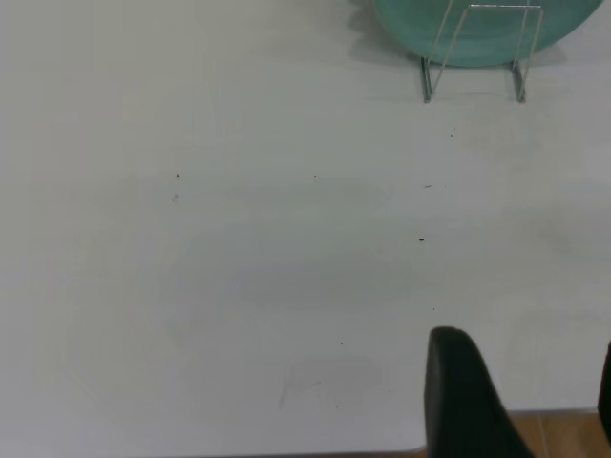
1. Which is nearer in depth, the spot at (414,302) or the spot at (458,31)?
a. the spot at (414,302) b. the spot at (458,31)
a
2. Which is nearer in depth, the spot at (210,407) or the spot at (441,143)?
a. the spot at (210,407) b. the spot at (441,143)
a
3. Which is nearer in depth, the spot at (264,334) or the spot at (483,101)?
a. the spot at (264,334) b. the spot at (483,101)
a
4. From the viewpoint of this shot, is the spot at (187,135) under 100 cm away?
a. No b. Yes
b
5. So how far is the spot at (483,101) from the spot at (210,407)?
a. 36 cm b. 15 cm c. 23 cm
a
